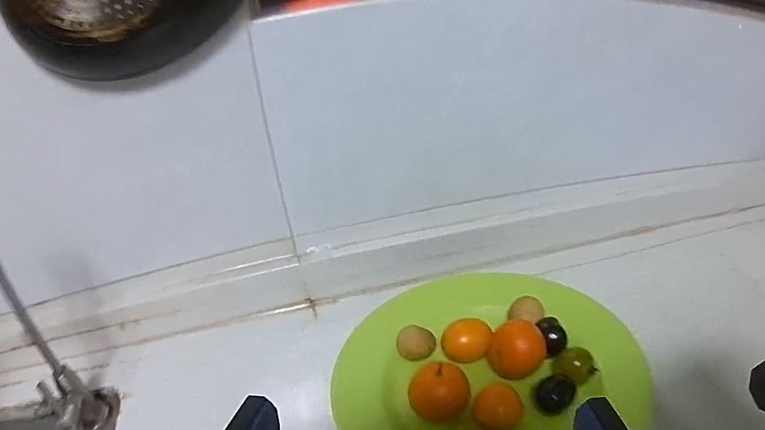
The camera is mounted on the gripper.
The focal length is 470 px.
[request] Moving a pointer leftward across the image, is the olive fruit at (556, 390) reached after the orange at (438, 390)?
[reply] no
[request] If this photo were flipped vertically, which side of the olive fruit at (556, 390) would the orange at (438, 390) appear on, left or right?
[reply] left
